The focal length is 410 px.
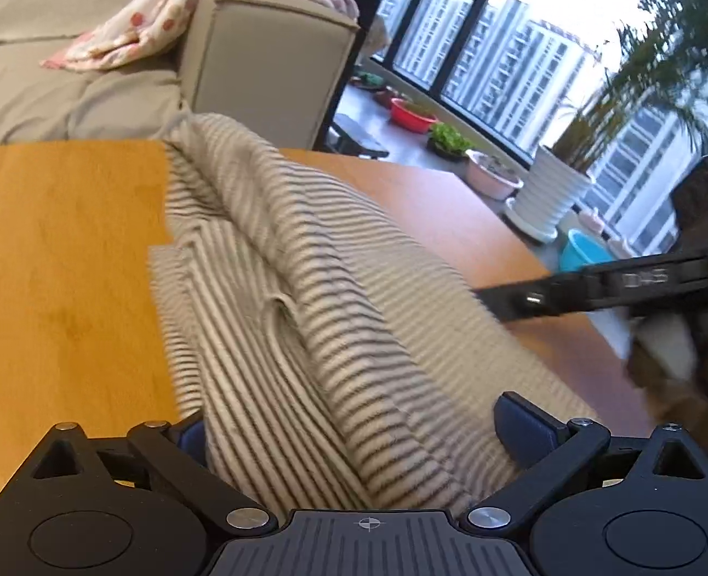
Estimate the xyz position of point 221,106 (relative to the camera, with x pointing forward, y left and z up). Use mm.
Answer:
(555, 201, 275)

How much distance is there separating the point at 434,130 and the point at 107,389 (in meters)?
2.470

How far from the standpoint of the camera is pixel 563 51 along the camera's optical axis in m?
1.915

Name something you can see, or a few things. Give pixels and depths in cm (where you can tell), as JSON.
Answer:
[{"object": "pink spotted blanket", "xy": [169, 11], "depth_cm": 52.8}, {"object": "wooden table", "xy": [49, 278], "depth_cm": 17.3}, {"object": "grey sofa", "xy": [38, 80]}, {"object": "striped garment", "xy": [312, 289]}]

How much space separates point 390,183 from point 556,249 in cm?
167.4

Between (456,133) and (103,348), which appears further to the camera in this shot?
(456,133)

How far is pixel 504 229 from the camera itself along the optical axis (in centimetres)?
43.7

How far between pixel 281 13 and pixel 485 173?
168.3cm

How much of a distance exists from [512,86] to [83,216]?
2.684 metres

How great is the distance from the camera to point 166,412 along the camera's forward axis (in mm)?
154

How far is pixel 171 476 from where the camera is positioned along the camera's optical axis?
7.0 cm

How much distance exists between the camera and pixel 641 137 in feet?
5.571

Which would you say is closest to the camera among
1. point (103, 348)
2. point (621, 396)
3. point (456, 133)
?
point (103, 348)

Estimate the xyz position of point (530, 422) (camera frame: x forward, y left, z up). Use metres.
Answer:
(0.107, -0.051, -0.039)

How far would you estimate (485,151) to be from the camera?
91.16 inches

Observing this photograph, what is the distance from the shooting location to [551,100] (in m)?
2.090

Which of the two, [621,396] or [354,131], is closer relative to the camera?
[621,396]

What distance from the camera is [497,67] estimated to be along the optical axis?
2.306 m
